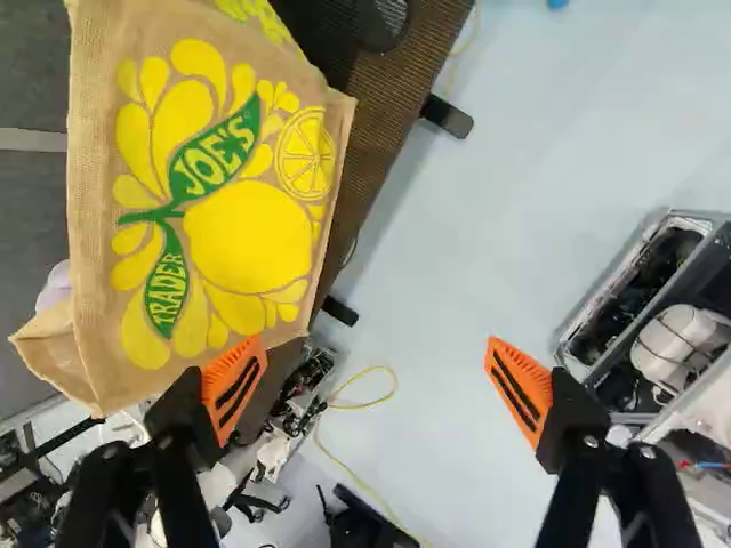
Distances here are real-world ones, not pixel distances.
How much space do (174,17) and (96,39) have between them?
0.187ft

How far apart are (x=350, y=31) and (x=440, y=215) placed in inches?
27.71

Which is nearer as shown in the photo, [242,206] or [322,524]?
[242,206]

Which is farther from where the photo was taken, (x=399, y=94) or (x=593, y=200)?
(x=593, y=200)

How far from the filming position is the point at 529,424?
0.424 feet

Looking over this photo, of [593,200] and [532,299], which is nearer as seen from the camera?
[593,200]

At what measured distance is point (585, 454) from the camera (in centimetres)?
9.9

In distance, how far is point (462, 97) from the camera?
0.90 meters

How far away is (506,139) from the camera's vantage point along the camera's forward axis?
0.90 metres

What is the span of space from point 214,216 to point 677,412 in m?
0.78

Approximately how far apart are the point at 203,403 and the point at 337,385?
1400 millimetres

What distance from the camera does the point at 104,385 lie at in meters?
0.26

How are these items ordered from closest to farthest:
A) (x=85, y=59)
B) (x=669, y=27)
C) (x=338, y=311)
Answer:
(x=85, y=59)
(x=669, y=27)
(x=338, y=311)

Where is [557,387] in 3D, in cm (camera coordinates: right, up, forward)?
(8.4, -4.8, 12.6)

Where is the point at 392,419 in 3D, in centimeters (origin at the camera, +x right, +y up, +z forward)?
(7.9, -68.2, 137.2)

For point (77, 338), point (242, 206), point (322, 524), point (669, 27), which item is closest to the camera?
point (77, 338)

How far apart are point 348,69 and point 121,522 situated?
51.0 centimetres

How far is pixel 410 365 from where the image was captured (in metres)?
1.25

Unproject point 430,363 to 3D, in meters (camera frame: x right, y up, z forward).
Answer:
(0.238, -0.355, 1.217)

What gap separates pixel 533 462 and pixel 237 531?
239.1 cm

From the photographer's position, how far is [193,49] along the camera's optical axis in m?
0.23

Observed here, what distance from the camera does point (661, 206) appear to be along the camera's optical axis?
2.653ft

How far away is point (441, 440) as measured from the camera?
130.9 cm
